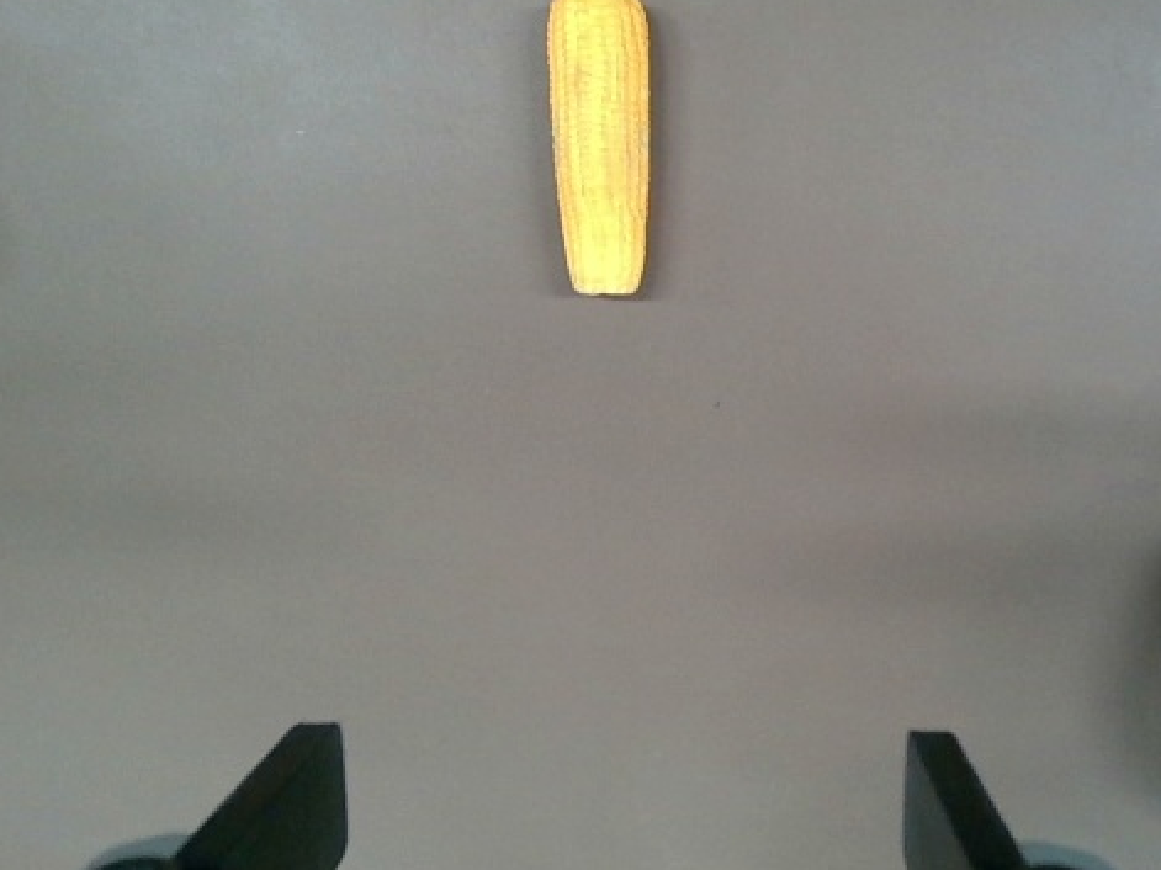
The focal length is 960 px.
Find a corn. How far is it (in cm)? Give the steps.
Position in the image: (600, 94)
Opposite edges: (552, 142), (646, 140)
Size in the image = √((646 - 552)² + (142 - 140)²) = 94 px
Physical size ≈ 4.8 cm
Depth = focal length × physical size / size in the image = 960 × 4.8 / 94 = 49.0 cm
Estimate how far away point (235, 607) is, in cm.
58.4
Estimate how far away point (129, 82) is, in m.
0.515
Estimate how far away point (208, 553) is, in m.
0.576
